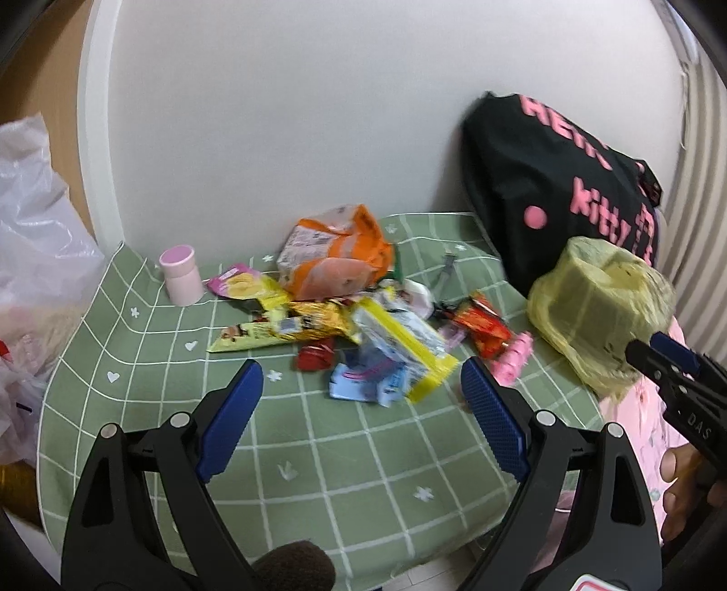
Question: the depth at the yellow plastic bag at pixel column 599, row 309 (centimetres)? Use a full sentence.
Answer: The yellow plastic bag at pixel column 599, row 309 lies at roughly 25.2 centimetres from the camera.

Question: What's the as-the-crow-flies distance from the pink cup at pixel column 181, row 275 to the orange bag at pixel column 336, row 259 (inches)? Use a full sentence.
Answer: Measured in 3D, the distance from the pink cup at pixel column 181, row 275 to the orange bag at pixel column 336, row 259 is 7.1 inches.

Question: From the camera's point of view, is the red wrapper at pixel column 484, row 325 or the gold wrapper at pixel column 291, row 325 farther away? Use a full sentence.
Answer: When the gold wrapper at pixel column 291, row 325 and the red wrapper at pixel column 484, row 325 are compared by camera distance, the farther is the red wrapper.

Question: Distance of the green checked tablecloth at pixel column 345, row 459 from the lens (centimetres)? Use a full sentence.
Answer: The camera is separated from the green checked tablecloth at pixel column 345, row 459 by 19.6 centimetres.

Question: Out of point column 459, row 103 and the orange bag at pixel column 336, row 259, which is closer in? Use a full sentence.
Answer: Between the orange bag at pixel column 336, row 259 and point column 459, row 103, the nearer to the camera turns out to be the orange bag at pixel column 336, row 259.

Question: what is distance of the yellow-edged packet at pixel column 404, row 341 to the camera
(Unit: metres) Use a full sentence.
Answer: The depth of the yellow-edged packet at pixel column 404, row 341 is 0.261 metres.

